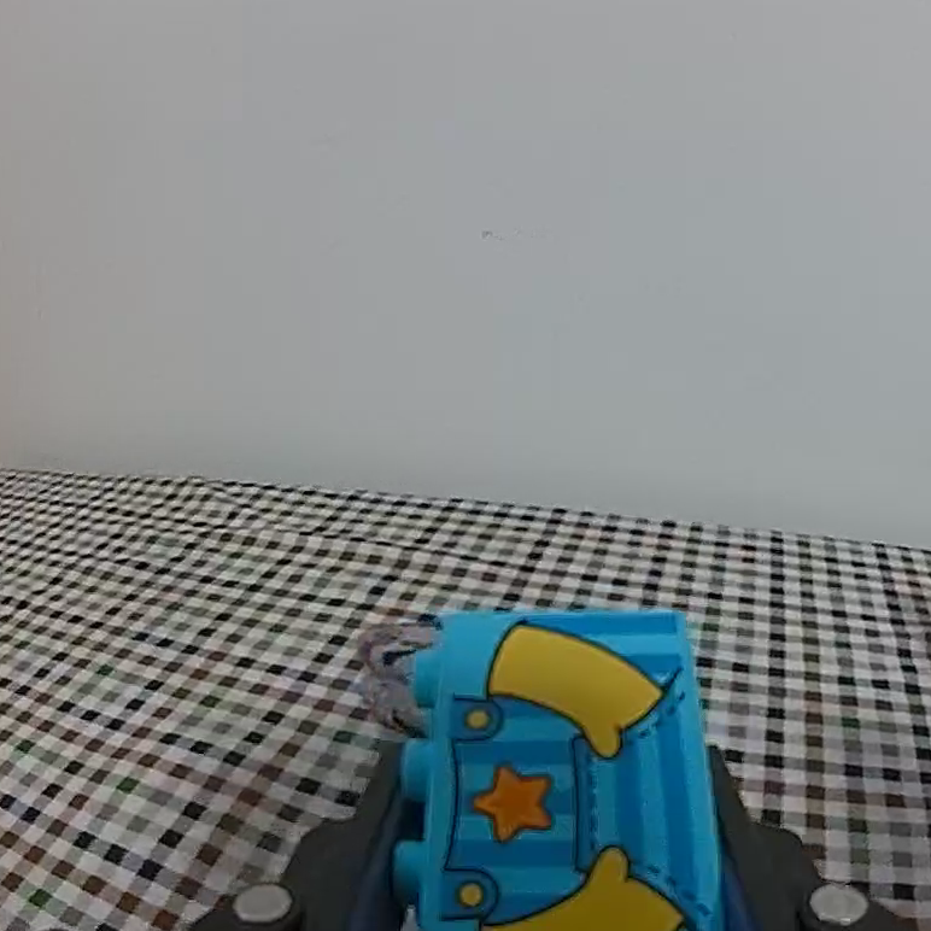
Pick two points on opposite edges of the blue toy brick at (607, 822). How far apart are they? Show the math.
Physical size: about 3.9 cm
Opposite edges: (424, 835), (714, 816)
Size in the image = sqrt((714 - 424)^2 + (835 - 816)^2) = 291 px
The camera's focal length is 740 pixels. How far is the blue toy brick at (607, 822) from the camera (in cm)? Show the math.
Distance from the camera = focal length * physical size / size in the image = 740 * 3.9 / 291 = 9.9 cm
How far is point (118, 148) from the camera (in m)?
0.323
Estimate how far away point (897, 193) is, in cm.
28.0
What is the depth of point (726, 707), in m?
0.248
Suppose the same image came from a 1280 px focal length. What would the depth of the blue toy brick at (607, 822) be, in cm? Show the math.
Distance from the camera = focal length * physical size / size in the image = 1280 * 3.9 / 291 = 17.2 cm
